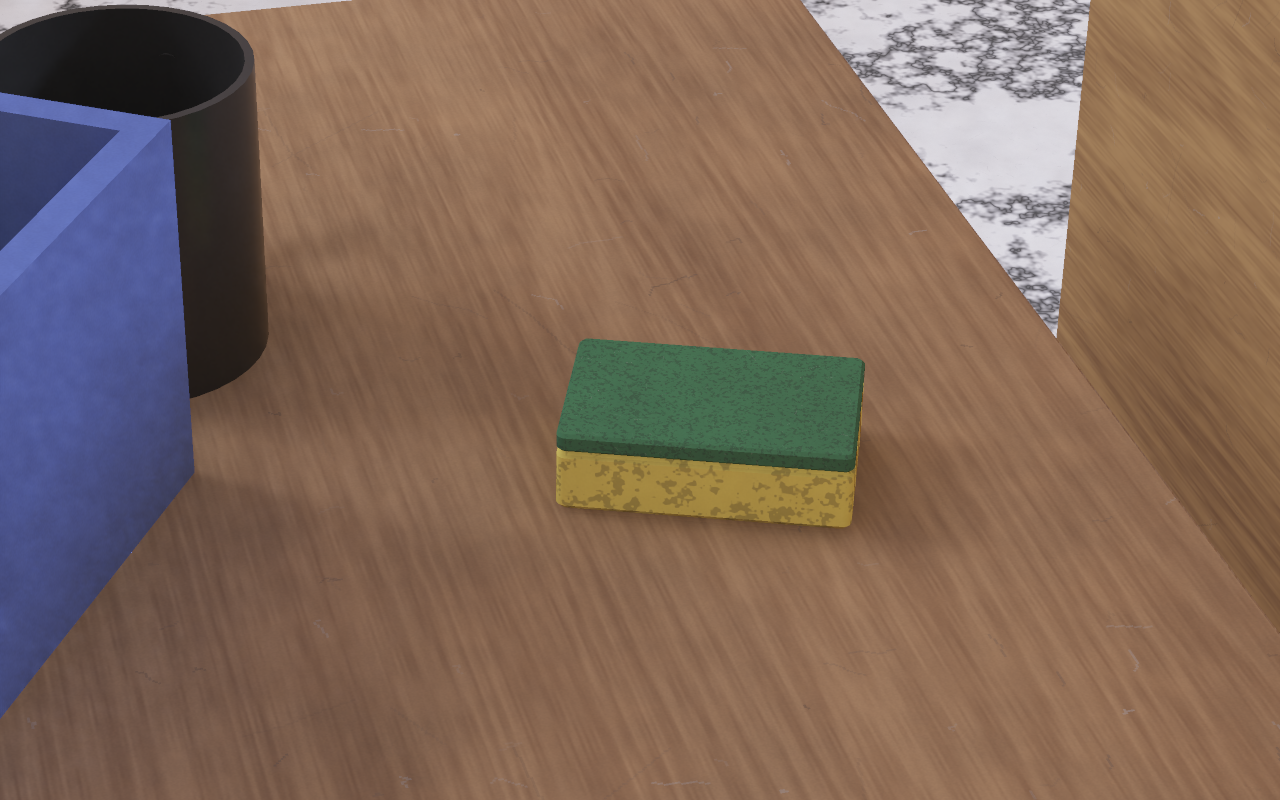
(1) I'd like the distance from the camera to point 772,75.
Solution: Around 120.4 cm
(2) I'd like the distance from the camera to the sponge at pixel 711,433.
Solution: Around 93.8 cm
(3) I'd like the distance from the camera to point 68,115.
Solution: Around 90.2 cm
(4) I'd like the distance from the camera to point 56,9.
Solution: Around 270.4 cm
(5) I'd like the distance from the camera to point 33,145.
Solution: Around 90.6 cm
